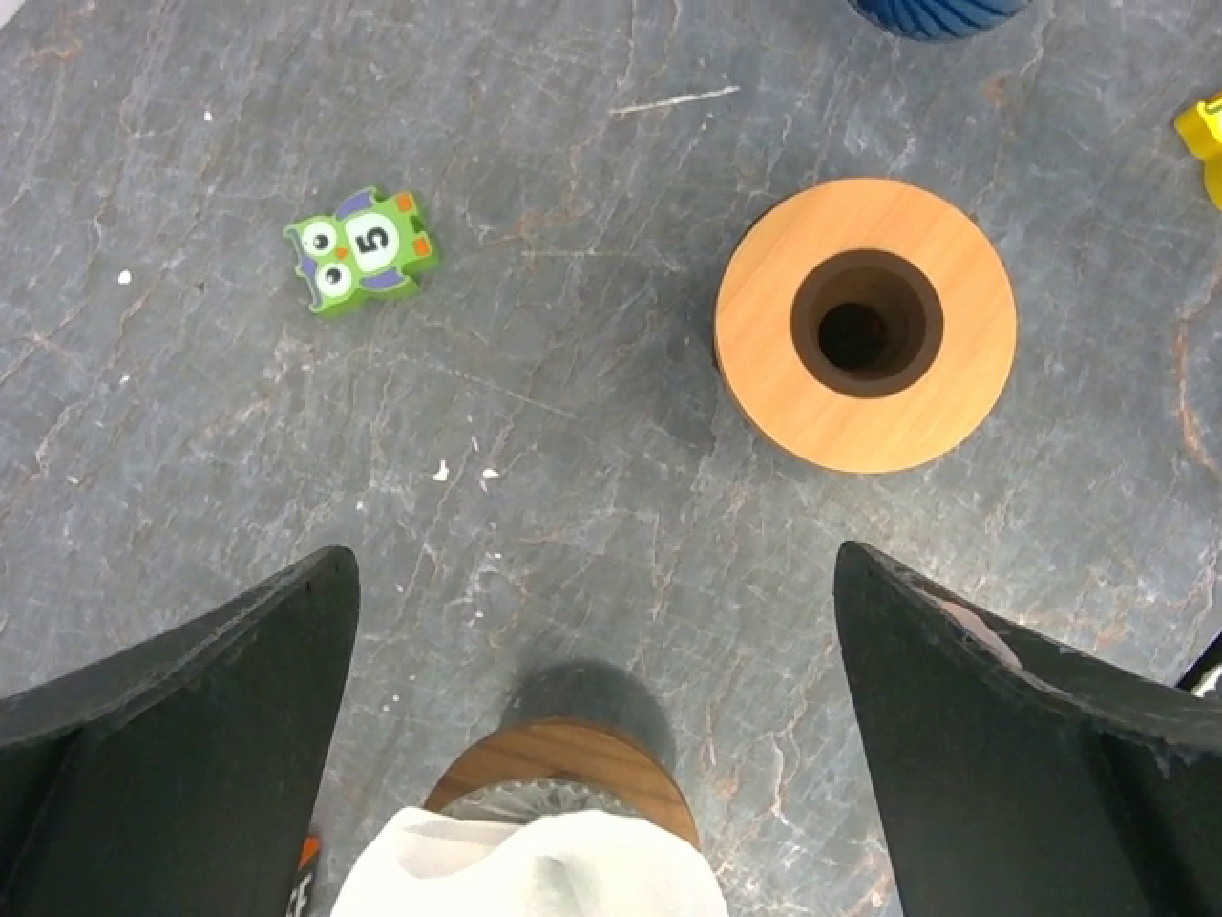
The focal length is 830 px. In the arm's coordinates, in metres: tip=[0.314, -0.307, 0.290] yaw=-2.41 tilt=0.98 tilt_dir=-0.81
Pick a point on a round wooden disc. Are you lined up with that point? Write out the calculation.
Round wooden disc: at (879, 419)
Where the gripper would land if it went straight down: (625, 550)
Error right in the picture ≈ 0.103 m
Error up in the picture ≈ 0.052 m
Picture right, in the arm's axes = (cos(yaw), sin(yaw)) = (cos(-2.41), sin(-2.41)) = (-0.744, -0.668)
Picture up, in the arm's axes = (-sin(yaw), cos(yaw)) = (0.668, -0.744)
Move = error right × picture right + error up × picture up = 0.103 × (-0.744, -0.668) + 0.052 × (0.668, -0.744) = (-0.042, -0.107) m
Goal = tip + move = (0.314, -0.307) + (-0.042, -0.107) = (0.272, -0.414) m
Length of the move = √((-0.042)² + (-0.107)²) = 0.115 m
Lined up (within 0.02 m)? 0.115 ≥ 0.02, so no
